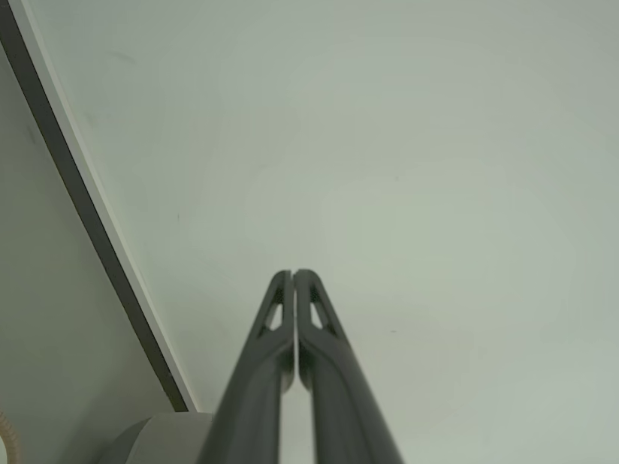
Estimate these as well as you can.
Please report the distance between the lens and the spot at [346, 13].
~540 mm.

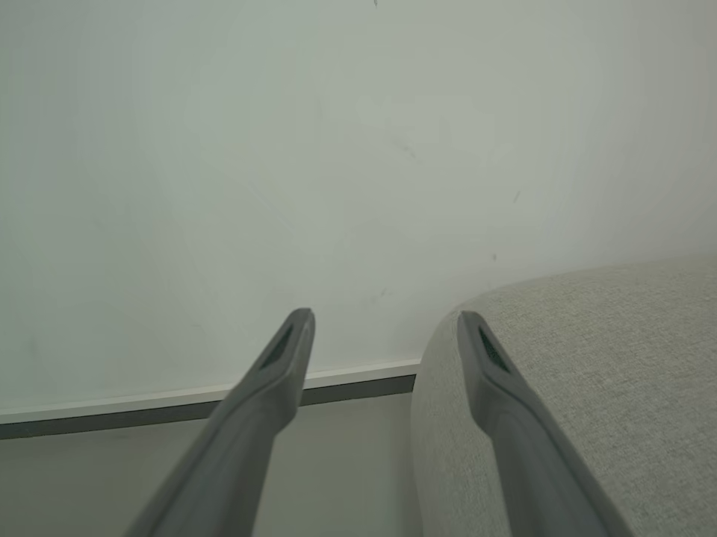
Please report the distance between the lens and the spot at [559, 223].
~533 mm.

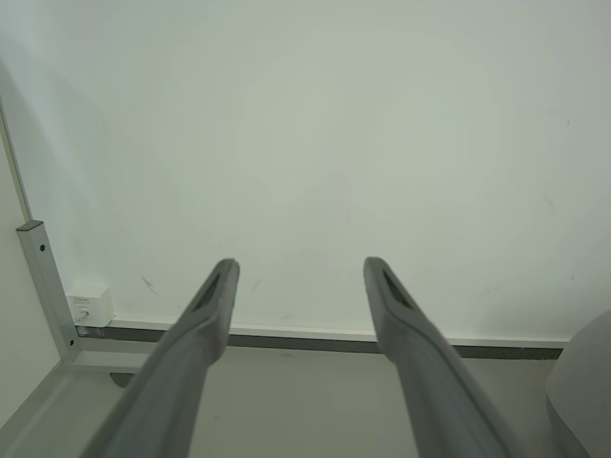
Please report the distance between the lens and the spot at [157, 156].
~621 mm.

